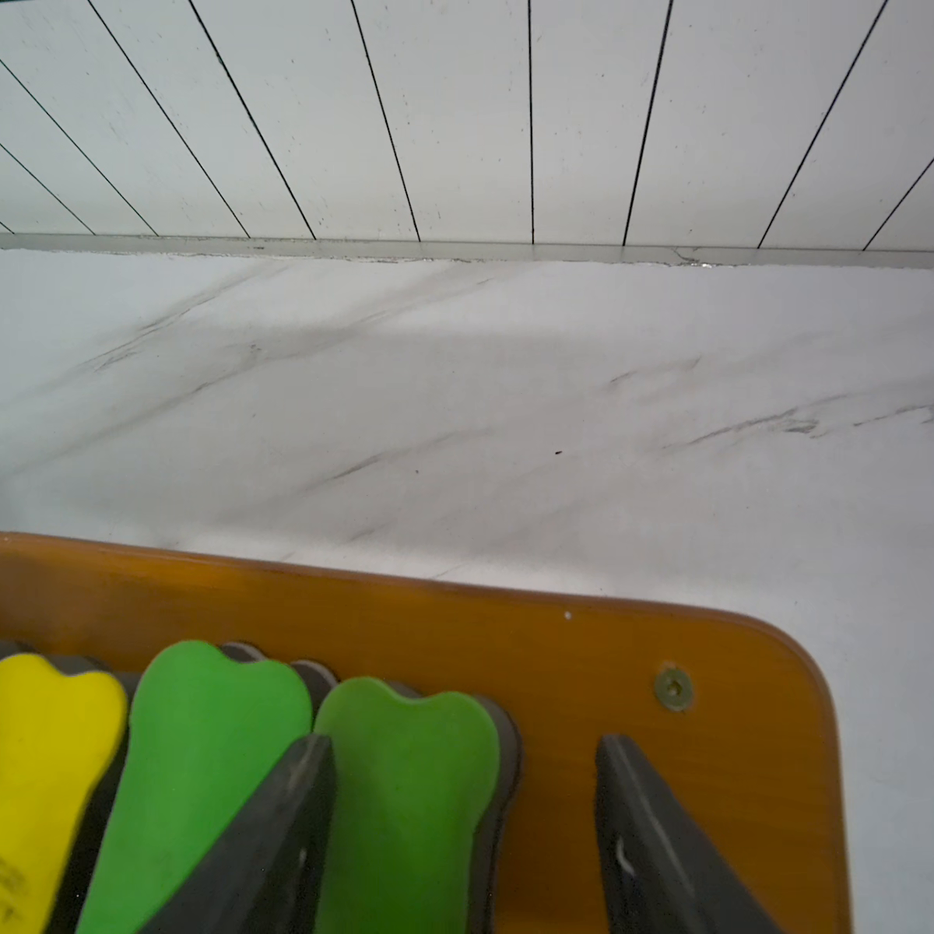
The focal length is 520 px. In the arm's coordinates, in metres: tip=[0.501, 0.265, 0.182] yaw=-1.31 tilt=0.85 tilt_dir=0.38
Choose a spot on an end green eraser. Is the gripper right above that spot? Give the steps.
End green eraser: at (415, 776)
Spot straight below the gripper: (466, 766)
Offset right in the picture ≈ -0.009 m
Offset up in the picture ≈ -0.001 m
Picture right, in the arm's axes = (cos(yaw), sin(yaw)) = (cos(-1.31), sin(-1.31)) = (0.258, -0.966)
Picture up, in the arm's axes = (-sin(yaw), cos(yaw)) = (0.966, 0.258)
Move = offset right × picture right + offset up × picture up = -0.009 × (0.258, -0.966) + (-0.001) × (0.966, 0.258) = (-0.003, 0.008) m
Goal = tip + move = (0.501, 0.265) + (-0.003, 0.008) = (0.498, 0.273) m
Distance to move = √((-0.003)² + 0.008²) = 0.009 m
Lined up (within 0.02 m)? 0.009 < 0.02, so yes
